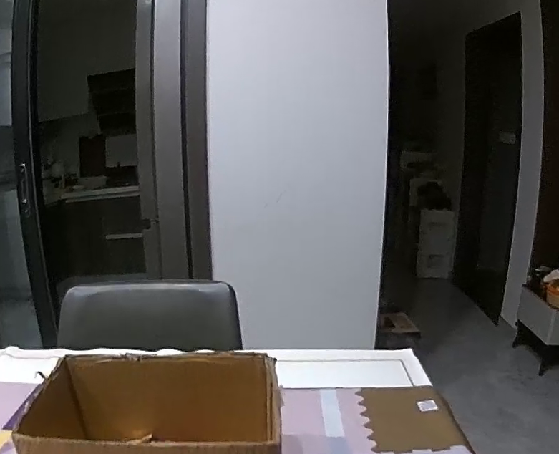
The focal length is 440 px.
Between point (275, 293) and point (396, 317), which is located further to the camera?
point (396, 317)

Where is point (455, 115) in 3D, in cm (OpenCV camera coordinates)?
(145.5, -100.7, 347.3)

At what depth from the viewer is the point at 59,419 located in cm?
38.7

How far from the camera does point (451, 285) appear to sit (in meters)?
3.45

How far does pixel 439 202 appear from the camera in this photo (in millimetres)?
3617

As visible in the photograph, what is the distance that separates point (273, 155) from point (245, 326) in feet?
2.03

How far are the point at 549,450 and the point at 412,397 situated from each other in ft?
4.43

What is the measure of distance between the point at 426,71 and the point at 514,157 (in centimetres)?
164.4

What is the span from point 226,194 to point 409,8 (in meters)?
2.92

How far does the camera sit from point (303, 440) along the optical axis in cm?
51.5

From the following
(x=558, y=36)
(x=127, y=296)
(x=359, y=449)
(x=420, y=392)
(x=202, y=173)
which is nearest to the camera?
(x=359, y=449)

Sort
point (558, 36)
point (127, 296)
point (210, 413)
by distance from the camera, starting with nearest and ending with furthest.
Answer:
point (210, 413)
point (127, 296)
point (558, 36)

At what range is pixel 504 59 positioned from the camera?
103.23 inches

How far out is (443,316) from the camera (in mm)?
2782

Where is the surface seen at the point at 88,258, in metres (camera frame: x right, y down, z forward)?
(-1.596, 0.206, 3.473)

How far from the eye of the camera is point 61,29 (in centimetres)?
329.4

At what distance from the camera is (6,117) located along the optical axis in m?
1.53

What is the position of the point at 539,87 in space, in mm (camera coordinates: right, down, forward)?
(1456, -900, 2155)

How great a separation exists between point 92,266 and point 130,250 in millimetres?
373

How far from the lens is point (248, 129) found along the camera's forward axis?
1.44 metres

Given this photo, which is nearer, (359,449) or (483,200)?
(359,449)

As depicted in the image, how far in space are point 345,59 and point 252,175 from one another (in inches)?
19.80

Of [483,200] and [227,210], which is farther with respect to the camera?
[483,200]
